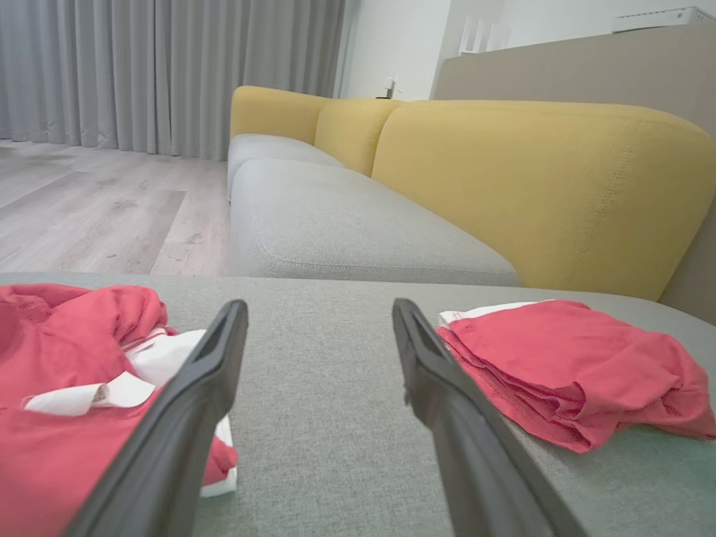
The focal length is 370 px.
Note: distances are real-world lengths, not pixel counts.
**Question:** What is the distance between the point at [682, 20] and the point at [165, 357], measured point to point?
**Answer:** About 1.21 metres

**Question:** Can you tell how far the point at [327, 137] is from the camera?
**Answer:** About 2.39 metres

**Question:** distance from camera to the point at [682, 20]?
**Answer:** About 0.85 metres

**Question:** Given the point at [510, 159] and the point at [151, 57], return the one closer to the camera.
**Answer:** The point at [510, 159]

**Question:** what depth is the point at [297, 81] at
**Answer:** About 3.38 metres

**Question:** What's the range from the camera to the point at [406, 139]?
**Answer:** About 1.42 metres

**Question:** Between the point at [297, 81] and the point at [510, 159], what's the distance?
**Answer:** About 3.01 metres

